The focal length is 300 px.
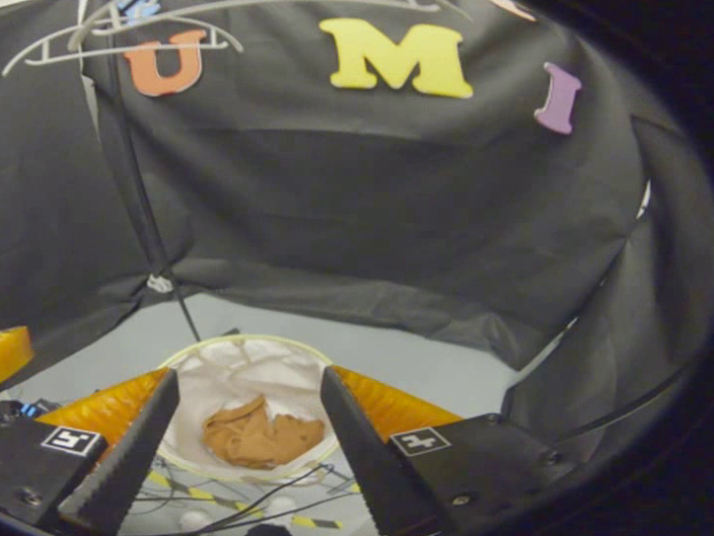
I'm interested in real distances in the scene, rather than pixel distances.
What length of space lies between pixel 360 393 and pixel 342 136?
0.78m

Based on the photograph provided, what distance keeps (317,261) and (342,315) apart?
26.0 cm

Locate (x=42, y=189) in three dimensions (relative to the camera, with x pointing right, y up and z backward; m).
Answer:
(-0.905, 0.322, -0.481)

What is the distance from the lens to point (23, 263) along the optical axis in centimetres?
54.8

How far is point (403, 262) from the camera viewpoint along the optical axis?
1.05 metres

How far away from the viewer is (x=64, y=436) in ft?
0.13

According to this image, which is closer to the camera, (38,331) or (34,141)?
(34,141)

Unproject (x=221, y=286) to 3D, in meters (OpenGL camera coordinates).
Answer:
(-0.563, -0.088, -1.158)

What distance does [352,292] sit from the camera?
1.17 meters

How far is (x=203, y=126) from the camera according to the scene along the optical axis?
0.75m

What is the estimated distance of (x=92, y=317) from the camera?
89.7 centimetres

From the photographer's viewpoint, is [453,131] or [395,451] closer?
[395,451]

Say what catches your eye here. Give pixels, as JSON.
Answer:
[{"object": "hamper", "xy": [248, 356]}]

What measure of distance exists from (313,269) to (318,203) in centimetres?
33.9

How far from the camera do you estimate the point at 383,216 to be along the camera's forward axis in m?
0.93

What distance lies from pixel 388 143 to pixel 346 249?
1.517ft

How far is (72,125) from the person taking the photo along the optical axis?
1.428ft

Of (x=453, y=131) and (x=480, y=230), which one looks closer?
(x=453, y=131)
